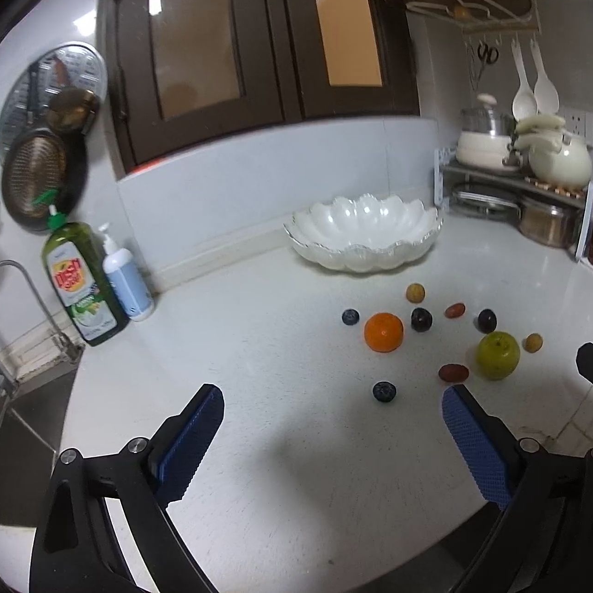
Depth reading at the green fruit at [498, 353]? Measure in centimetres.

24.7

7.1 centimeters of clearance, enough for the orange at [382, 330]? Reply YES or NO.

YES.

the blueberry at [349, 317] or the dark round fruit at [382, 390] nearer to camera

dark round fruit

